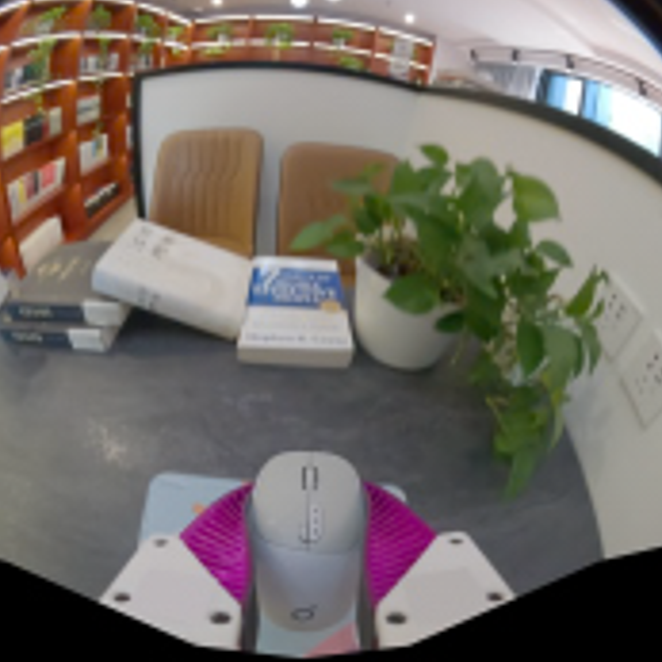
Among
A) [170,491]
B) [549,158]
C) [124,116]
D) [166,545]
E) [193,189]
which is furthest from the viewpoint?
[124,116]

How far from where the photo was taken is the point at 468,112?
0.712 meters

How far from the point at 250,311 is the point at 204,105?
110.4 cm

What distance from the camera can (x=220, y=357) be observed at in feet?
1.322

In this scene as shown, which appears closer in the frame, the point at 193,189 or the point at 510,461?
the point at 510,461

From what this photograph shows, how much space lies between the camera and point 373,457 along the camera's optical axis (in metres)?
0.335

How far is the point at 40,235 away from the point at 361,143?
2025mm

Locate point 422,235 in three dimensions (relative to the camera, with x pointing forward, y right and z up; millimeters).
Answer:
(233, 68, 71)

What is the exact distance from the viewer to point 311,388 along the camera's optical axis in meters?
0.393

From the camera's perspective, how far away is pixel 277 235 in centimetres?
95.2

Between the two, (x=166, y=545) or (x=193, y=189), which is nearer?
(x=166, y=545)

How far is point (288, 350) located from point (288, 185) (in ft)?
2.174

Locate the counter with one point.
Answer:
(105, 426)

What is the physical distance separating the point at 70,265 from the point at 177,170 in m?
0.836

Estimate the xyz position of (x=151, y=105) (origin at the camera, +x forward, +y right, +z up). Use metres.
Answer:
(0.962, -0.691, 0.938)

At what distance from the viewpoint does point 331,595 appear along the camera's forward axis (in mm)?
107

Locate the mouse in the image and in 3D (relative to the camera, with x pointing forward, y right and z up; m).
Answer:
(308, 541), at (0.103, -0.007, -0.075)

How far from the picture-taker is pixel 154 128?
1.035 metres

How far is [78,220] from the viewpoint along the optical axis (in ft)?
5.936
